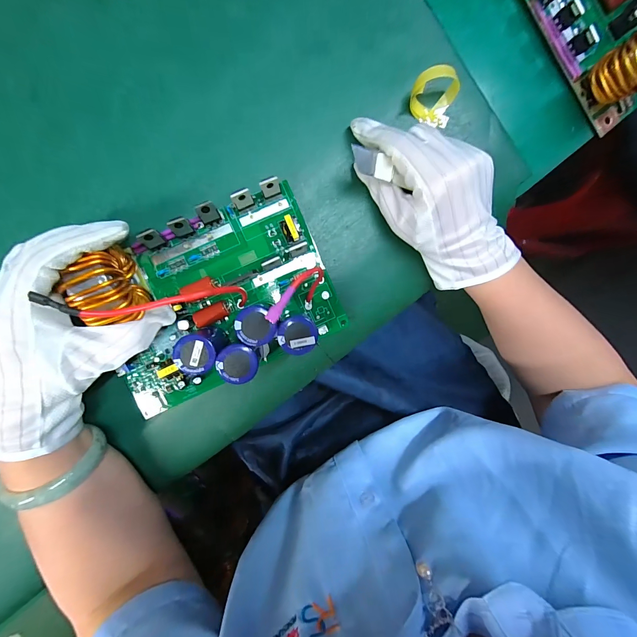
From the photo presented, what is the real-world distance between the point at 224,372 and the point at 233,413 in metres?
0.082

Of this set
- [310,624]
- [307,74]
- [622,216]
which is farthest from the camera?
[622,216]

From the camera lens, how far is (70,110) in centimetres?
25.0

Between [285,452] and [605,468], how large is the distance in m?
0.283

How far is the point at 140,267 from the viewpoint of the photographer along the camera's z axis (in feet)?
0.865

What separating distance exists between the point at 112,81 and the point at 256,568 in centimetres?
41.1

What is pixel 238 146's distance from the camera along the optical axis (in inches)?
10.26

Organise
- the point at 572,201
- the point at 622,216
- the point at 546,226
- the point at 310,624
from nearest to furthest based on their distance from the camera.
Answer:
the point at 310,624 → the point at 622,216 → the point at 572,201 → the point at 546,226

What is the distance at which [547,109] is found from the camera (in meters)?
0.285

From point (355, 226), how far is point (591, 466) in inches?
9.38

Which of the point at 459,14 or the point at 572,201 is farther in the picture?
the point at 572,201

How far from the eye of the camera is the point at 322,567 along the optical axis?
235mm

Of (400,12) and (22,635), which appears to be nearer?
(400,12)

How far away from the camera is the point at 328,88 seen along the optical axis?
0.264 metres

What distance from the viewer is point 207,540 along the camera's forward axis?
57.3 cm

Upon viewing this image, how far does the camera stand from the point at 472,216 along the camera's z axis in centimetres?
23.7

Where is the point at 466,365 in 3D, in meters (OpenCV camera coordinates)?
(0.194, 0.062, 0.406)

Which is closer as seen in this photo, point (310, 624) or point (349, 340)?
point (310, 624)

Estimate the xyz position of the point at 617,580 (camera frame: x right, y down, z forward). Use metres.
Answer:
(0.166, 0.146, 0.173)

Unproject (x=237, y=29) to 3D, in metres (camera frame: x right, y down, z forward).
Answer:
(-0.065, -0.230, 0.248)

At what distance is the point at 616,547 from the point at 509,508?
0.059 m

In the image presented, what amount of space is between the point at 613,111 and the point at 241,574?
0.517m

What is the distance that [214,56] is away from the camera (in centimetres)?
24.4
